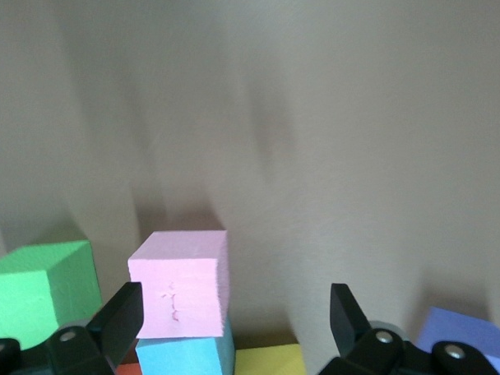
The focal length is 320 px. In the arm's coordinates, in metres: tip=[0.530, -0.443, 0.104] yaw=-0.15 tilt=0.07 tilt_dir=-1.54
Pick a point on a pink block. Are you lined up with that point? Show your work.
Pink block: pixel (180, 267)
Spot straight below the gripper: (243, 233)
Offset right in the picture ~ -0.041 m
Offset up in the picture ~ -0.004 m
Picture right, in the arm's axes = (cos(yaw), sin(yaw)) = (cos(-0.15), sin(-0.15)) = (0.989, -0.149)
Picture up, in the arm's axes = (-sin(yaw), cos(yaw)) = (0.149, 0.989)
Move = offset right * picture right + offset up * picture up = -0.041 * (0.989, -0.149) + (-0.004) * (0.149, 0.989) = (-0.041, 0.002) m
New position = tip + move = (0.530, -0.443) + (-0.041, 0.002) = (0.489, -0.441) m
Distance to move = sqrt((-0.041)**2 + 0.002**2) = 0.041 m
Lined up (within 0.02 m)? 0.041 >= 0.02, so no
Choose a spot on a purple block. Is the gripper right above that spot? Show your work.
Purple block: pixel (445, 325)
Spot straight below the gripper: (243, 233)
Offset right in the picture ~ 0.169 m
Offset up in the picture ~ -0.078 m
Picture right, in the arm's axes = (cos(yaw), sin(yaw)) = (cos(-0.15), sin(-0.15)) = (0.989, -0.149)
Picture up, in the arm's axes = (-sin(yaw), cos(yaw)) = (0.149, 0.989)
Move = offset right * picture right + offset up * picture up = 0.169 * (0.989, -0.149) + (-0.078) * (0.149, 0.989) = (0.156, -0.102) m
New position = tip + move = (0.530, -0.443) + (0.156, -0.102) = (0.686, -0.545) m
Distance to move = sqrt(0.156**2 + (-0.102)**2) = 0.186 m
Lined up (within 0.02 m)? 0.186 >= 0.02, so no
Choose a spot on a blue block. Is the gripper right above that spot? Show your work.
Blue block: pixel (164, 356)
Spot straight below the gripper: (243, 233)
Offset right in the picture ~ -0.057 m
Offset up in the picture ~ -0.071 m
Picture right, in the arm's axes = (cos(yaw), sin(yaw)) = (cos(-0.15), sin(-0.15)) = (0.989, -0.149)
Picture up, in the arm's axes = (-sin(yaw), cos(yaw)) = (0.149, 0.989)
Move = offset right * picture right + offset up * picture up = -0.057 * (0.989, -0.149) + (-0.071) * (0.149, 0.989) = (-0.067, -0.062) m
New position = tip + move = (0.530, -0.443) + (-0.067, -0.062) = (0.463, -0.505) m
Distance to move = sqrt((-0.067)**2 + (-0.062)**2) = 0.091 m
Lined up (within 0.02 m)? 0.091 >= 0.02, so no
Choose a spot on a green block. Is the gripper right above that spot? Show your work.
Green block: pixel (44, 284)
Spot straight below the gripper: (243, 233)
Offset right in the picture ~ -0.137 m
Offset up in the picture ~ -0.016 m
Picture right, in the arm's axes = (cos(yaw), sin(yaw)) = (cos(-0.15), sin(-0.15)) = (0.989, -0.149)
Picture up, in the arm's axes = (-sin(yaw), cos(yaw)) = (0.149, 0.989)
Move = offset right * picture right + offset up * picture up = -0.137 * (0.989, -0.149) + (-0.016) * (0.149, 0.989) = (-0.138, 0.005) m
New position = tip + move = (0.530, -0.443) + (-0.138, 0.005) = (0.392, -0.438) m
Distance to move = sqrt((-0.138)**2 + 0.005**2) = 0.138 m
Lined up (within 0.02 m)? 0.138 >= 0.02, so no
